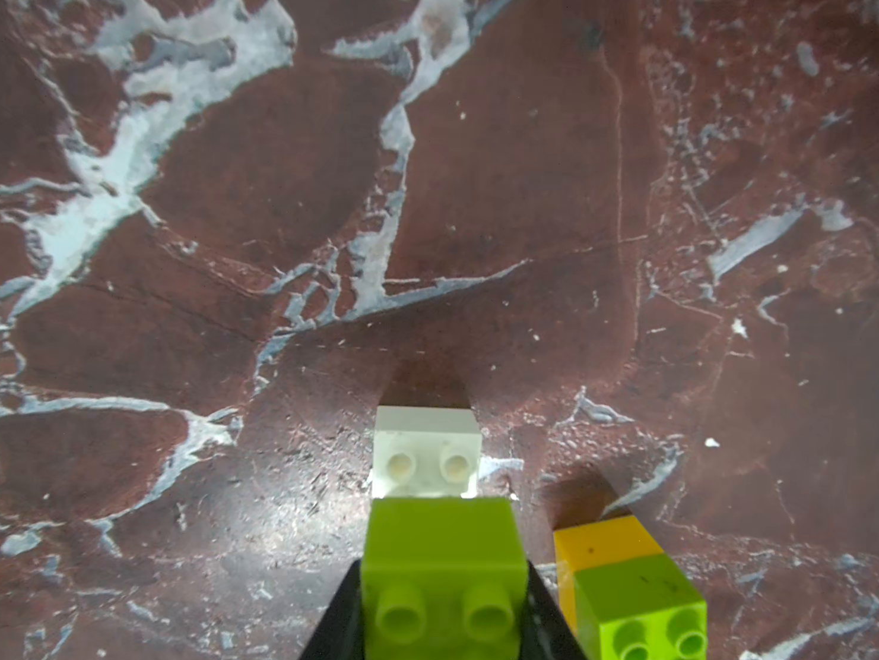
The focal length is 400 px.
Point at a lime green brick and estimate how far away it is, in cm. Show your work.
Pixel: (446, 560)
Edge pixels: (362, 600), (523, 600)
Span in pixels = 523 − 362 = 161 px
Real span ≈ 3.0 cm
Distance = focal length × real span / span in pixels = 400 × 3.0 / 161 = 7.5 cm
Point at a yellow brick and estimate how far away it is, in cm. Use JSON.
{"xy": [592, 545], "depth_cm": 14.1}
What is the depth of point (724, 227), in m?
0.130
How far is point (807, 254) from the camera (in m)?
0.134
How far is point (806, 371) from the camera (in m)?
0.144
